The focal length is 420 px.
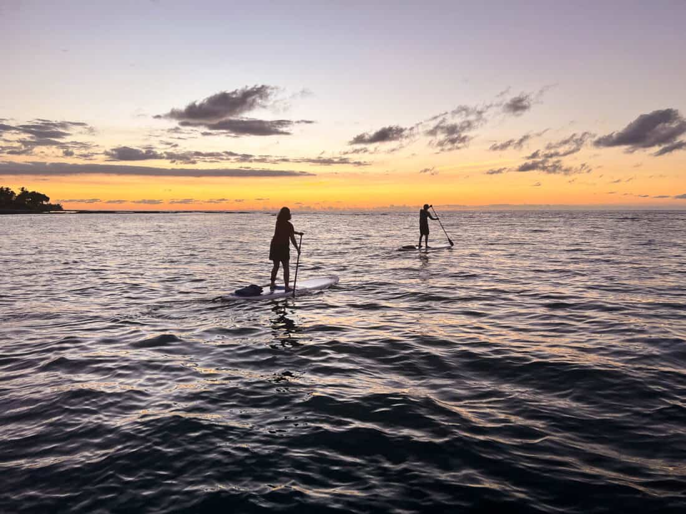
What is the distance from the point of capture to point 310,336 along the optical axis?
11.1 metres

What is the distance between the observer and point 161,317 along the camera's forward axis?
13086mm

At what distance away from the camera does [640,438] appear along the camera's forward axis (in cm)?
575

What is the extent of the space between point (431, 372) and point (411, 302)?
6.91 metres

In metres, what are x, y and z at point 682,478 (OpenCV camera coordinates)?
(3.88, 2.53, 4.84)

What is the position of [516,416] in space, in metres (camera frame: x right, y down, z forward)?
(2.64, 2.44, 6.47)

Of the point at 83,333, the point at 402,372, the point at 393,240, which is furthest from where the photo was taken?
the point at 393,240

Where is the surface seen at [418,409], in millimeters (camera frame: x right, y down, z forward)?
(1210, 2429, 6762)

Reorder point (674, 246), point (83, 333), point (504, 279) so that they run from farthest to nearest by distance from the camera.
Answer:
point (674, 246), point (504, 279), point (83, 333)

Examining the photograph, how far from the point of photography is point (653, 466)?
16.7 ft

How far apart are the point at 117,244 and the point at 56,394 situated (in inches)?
1758

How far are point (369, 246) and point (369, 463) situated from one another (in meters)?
39.6

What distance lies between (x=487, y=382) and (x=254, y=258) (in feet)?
90.2

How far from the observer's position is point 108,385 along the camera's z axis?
7785 mm

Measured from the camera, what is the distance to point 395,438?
5.85 meters

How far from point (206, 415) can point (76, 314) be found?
31.5 ft

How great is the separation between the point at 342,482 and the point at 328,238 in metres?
55.0

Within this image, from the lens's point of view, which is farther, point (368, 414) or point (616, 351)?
point (616, 351)

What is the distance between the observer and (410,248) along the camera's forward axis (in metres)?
35.8

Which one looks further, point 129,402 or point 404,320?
point 404,320

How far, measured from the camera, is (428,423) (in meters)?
6.26

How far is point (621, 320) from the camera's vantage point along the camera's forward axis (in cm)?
1213

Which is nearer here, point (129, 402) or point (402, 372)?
point (129, 402)
